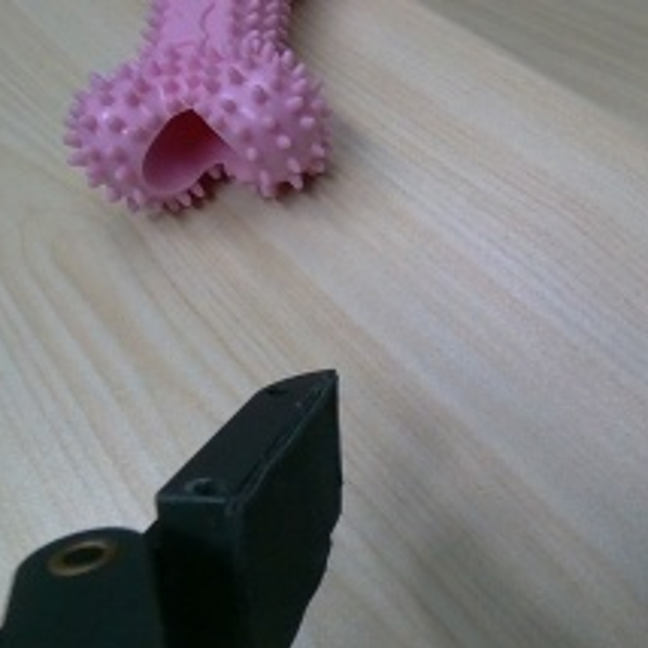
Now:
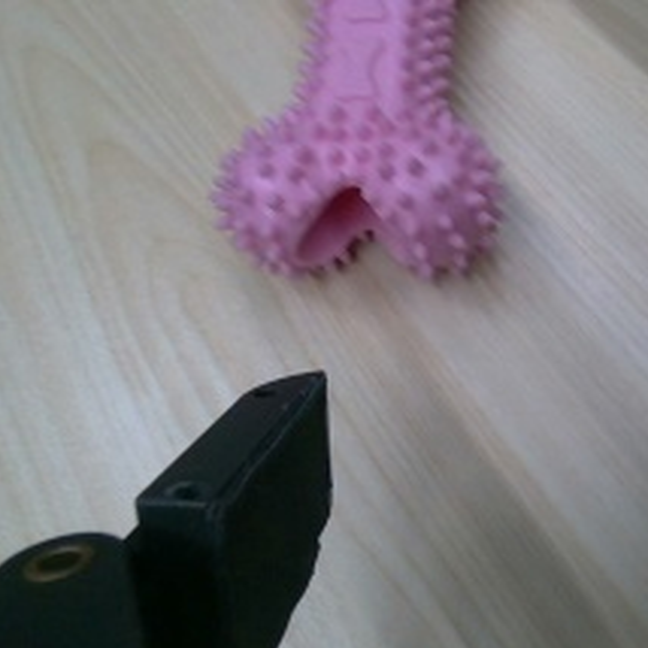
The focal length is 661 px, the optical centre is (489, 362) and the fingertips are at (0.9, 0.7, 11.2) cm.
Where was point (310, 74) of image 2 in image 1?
[150, 35]
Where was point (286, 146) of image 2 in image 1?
[124, 81]
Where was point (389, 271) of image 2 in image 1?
[242, 202]
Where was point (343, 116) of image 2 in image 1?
[177, 56]
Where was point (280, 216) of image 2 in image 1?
[122, 138]
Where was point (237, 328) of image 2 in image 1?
[103, 266]
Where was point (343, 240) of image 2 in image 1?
[196, 174]
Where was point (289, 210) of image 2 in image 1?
[129, 131]
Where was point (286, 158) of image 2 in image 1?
[124, 89]
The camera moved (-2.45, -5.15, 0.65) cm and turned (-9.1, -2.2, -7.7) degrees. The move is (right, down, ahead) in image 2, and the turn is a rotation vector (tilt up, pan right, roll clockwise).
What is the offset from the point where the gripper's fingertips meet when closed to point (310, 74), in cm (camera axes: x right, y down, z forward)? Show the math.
Same point in image 1: (150, 35)
Lens distortion: small
Corrected for the turn = (150, 35) rotated by (9.1, 2.2, 7.7) degrees = (206, -147)
Parallax in y = -147 − 74 = -221 px
Pixels from centre = -147 − 362 = -509 px
Depth = (focal length × move down − pixels from centre × move ahead) ÷ parallax = (661 × (-5.15) − (-509) × 0.65) ÷ (-221) = (-3404.15 − (-330.85)) ÷ (-221) = -3073.3 ÷ (-221) = 13.9 cm
Right of the camera = (x − centre x) × depth ÷ focal length = (310 − 489) × 13.9 ÷ 661 = -3.8 cm
Down from the camera = (y − centre y) × depth ÷ focal length = (74 − 362) × 13.9 ÷ 661 = -6.1 cm
From the fingertips = (right, down, depth) − fingertips = (-3.8, -6.1, 13.9) − (0.9, 0.7, 11.2) = (-4.7, -6.8, 2.7) cm
Would closing now pinch that exact spot? no
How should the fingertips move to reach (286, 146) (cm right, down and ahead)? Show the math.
Same point in image 1: (124, 81)
Lens distortion: small
Corrected for the turn = (124, 81) rotated by (9.1, 2.2, 7.7) degrees = (176, -96)
Parallax in y = -96 − 146 = -242 px
Pixels from centre = -96 − 362 = -458 px
Depth = (focal length × move down − pixels from centre × move ahead) ÷ parallax = (661 × (-5.15) − (-458) × 0.65) ÷ (-242) = (-3404.15 − (-297.7)) ÷ (-242) = -3106.45 ÷ (-242) = 12.8 cm
Right of the camera = (x − centre x) × depth ÷ focal length = (286 − 489) × 12.8 ÷ 661 = -3.9 cm
Down from the camera = (y − centre y) × depth ÷ focal length = (146 − 362) × 12.8 ÷ 661 = -4.2 cm
From the fingertips = (right, down, depth) − fingertips = (-3.9, -4.2, 12.8) − (0.9, 0.7, 11.2) = (-4.8, -4.9, 1.6) cm
Would closing now pinch that exact spot? no
